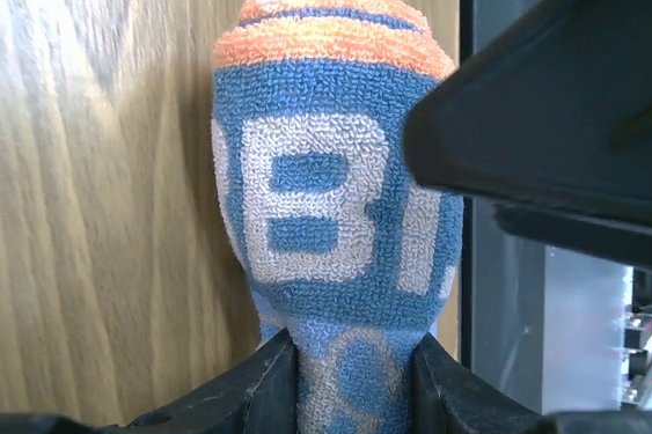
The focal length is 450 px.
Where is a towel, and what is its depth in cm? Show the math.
Location: (349, 248)
Edge pixels: (247, 276), (456, 263)
Apparent size = sqrt((456 - 247)^2 + (276 - 263)^2) = 209 px
Actual size ≈ 5.3 cm
Depth = focal length * actual size / apparent size = 450 * 5.3 / 209 = 11.4 cm
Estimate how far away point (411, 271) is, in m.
0.109
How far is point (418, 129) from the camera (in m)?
0.076
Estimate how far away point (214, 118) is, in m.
0.107
